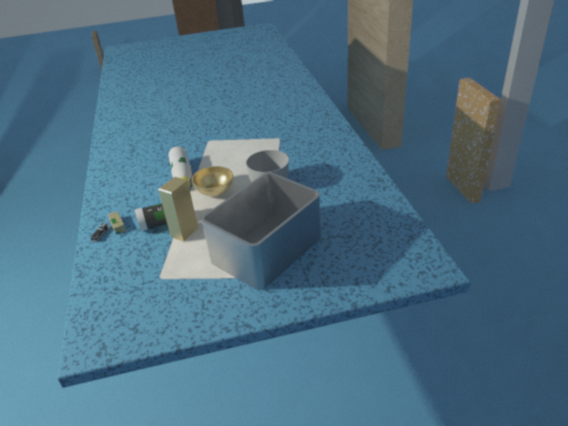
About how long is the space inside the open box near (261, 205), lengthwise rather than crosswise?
18.9 cm
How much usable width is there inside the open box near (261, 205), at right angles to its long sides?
13.4 cm
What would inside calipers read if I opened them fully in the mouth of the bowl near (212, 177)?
9.2 cm
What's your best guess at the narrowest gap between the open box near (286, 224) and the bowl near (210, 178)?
11.9 cm
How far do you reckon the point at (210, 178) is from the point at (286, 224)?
37.5 cm
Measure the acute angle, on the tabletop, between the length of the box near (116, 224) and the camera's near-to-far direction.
25 deg
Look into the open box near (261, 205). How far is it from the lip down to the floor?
10.4 cm
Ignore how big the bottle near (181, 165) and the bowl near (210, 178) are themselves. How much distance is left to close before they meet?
1.0 cm
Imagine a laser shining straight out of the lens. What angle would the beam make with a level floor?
37 deg
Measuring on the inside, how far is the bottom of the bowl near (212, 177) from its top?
3.5 cm
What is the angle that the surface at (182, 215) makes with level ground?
90 deg
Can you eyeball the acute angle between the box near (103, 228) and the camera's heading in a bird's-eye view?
18 deg
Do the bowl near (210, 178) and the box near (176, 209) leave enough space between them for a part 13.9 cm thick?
no
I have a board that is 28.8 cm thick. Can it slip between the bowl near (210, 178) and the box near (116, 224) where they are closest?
no
